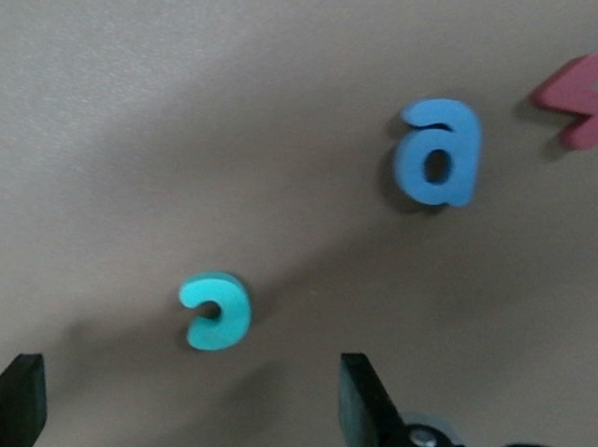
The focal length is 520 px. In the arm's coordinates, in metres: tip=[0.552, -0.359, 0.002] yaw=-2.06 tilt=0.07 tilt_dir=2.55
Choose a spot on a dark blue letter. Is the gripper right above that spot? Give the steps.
Dark blue letter: at (436, 153)
Going straight down, the gripper lands at: (195, 348)
Error right in the picture ≈ 0.080 m
Error up in the picture ≈ 0.065 m
Picture right, in the arm's axes = (cos(yaw), sin(yaw)) = (cos(-2.06), sin(-2.06)) = (-0.470, -0.883)
Picture up, in the arm's axes = (-sin(yaw), cos(yaw)) = (0.883, -0.470)
Move = error right * picture right + error up * picture up = 0.080 * (-0.470, -0.883) + 0.065 * (0.883, -0.470) = (0.020, -0.101) m
New position = tip + move = (0.552, -0.359) + (0.020, -0.101) = (0.572, -0.460) m
Length of the move = sqrt(0.020^2 + (-0.101)^2) = 0.103 m
Lined up (within 0.02 m)? 0.103 >= 0.02, so no
